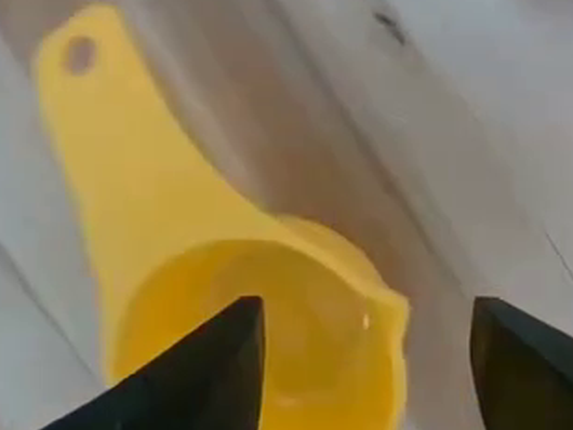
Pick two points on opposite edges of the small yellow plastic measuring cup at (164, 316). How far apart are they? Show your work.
Actual size ≈ 5.7 cm
Opposite edges: (109, 373), (266, 214)
Apparent size = √((266 − 109)² + (373 − 214)²) = 223 px
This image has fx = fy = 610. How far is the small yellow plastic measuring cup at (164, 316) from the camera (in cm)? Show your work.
Depth = focal length × actual size / apparent size = 610 × 5.7 / 223 = 15.6 cm
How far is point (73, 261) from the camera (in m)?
0.203
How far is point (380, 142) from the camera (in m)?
0.178
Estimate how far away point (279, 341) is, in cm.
18.9
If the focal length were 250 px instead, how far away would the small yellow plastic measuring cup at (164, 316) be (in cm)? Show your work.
Depth = focal length × actual size / apparent size = 250 × 5.7 / 223 = 6.4 cm
